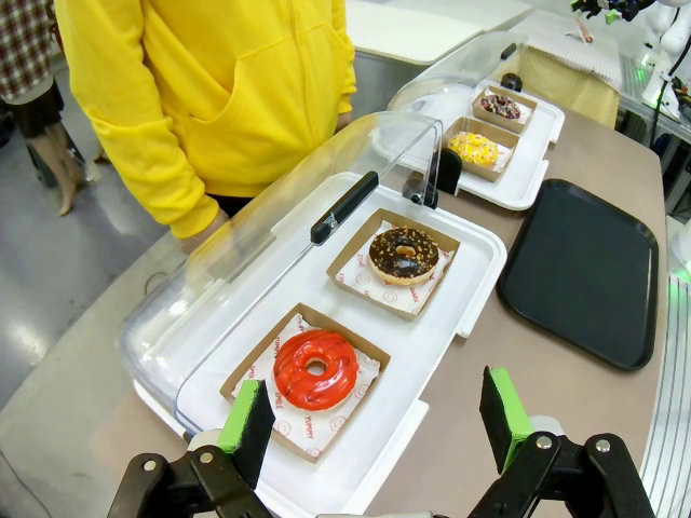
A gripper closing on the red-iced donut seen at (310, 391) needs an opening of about 88 millimeters.
